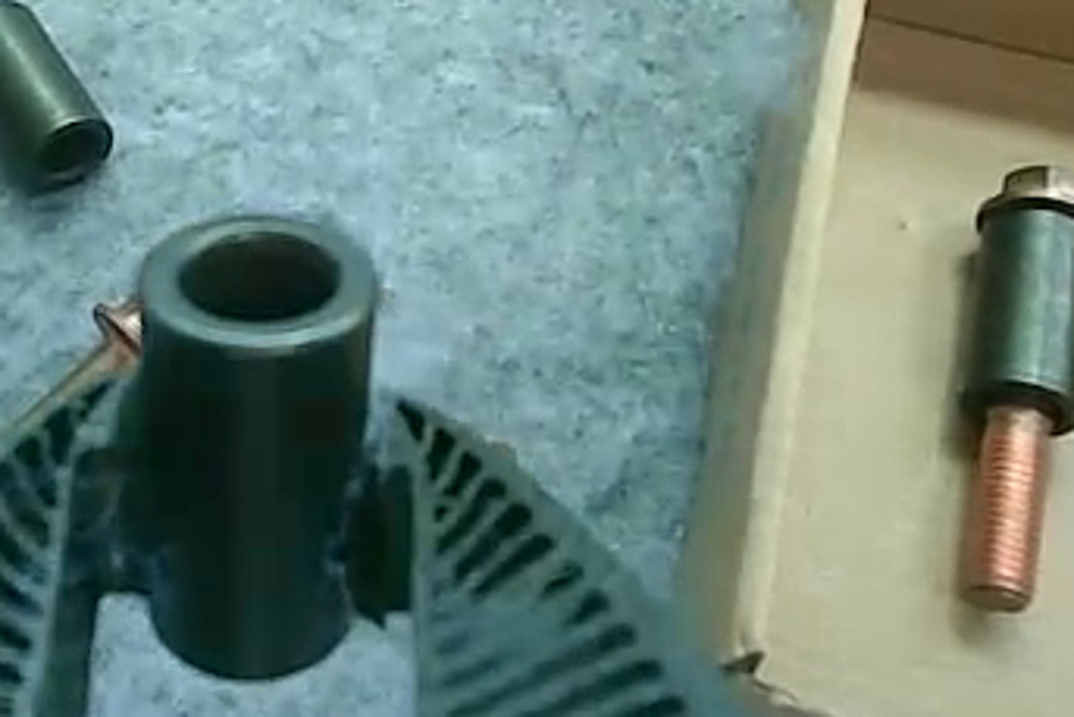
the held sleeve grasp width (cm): 2
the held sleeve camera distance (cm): 11
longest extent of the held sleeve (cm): 4
